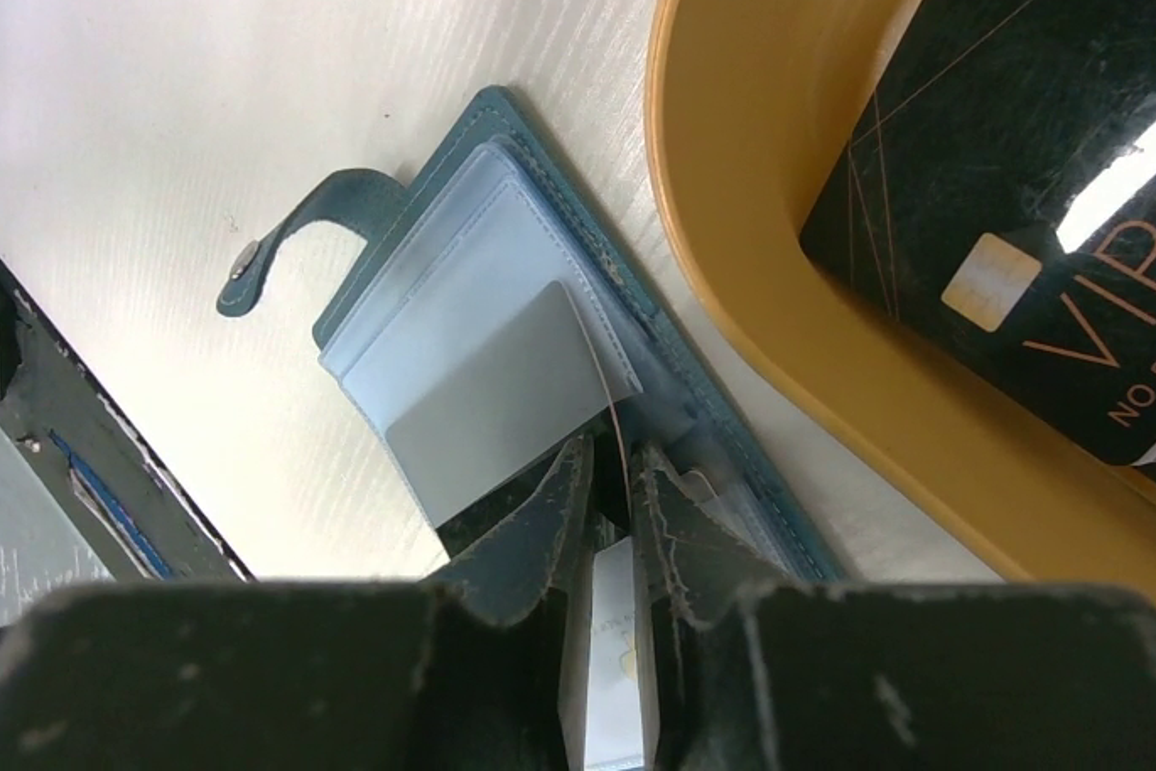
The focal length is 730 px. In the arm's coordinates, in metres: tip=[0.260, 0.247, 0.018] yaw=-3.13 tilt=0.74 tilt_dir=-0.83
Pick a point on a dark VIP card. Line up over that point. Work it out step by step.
Dark VIP card: at (1079, 206)
Going straight down, the gripper lands at: (612, 450)
Error right in the image ~ 0.073 m
Error up in the image ~ 0.055 m
Image right, in the arm's axes = (cos(yaw), sin(yaw)) = (cos(-3.13), sin(-3.13)) = (-1.000, -0.012)
Image up, in the arm's axes = (-sin(yaw), cos(yaw)) = (0.012, -1.000)
Move = error right * image right + error up * image up = 0.073 * (-1.000, -0.012) + 0.055 * (0.012, -1.000) = (-0.072, -0.056) m
Goal = tip + move = (0.260, 0.247) + (-0.072, -0.056) = (0.188, 0.191) m
Distance to move = sqrt((-0.072)**2 + (-0.056)**2) = 0.091 m
Lined up before the move (within 0.02 m)? 0.091 >= 0.02, so no
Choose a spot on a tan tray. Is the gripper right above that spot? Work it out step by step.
Tan tray: at (775, 32)
Going straight down, the gripper lands at: (612, 450)
Error right in the image ~ 0.036 m
Error up in the image ~ 0.076 m
Image right, in the arm's axes = (cos(yaw), sin(yaw)) = (cos(-3.13), sin(-3.13)) = (-1.000, -0.012)
Image up, in the arm's axes = (-sin(yaw), cos(yaw)) = (0.012, -1.000)
Move = error right * image right + error up * image up = 0.036 * (-1.000, -0.012) + 0.076 * (0.012, -1.000) = (-0.035, -0.076) m
Goal = tip + move = (0.260, 0.247) + (-0.035, -0.076) = (0.225, 0.171) m
Distance to move = sqrt((-0.035)**2 + (-0.076)**2) = 0.084 m
Lined up (within 0.02 m)? 0.084 >= 0.02, so no
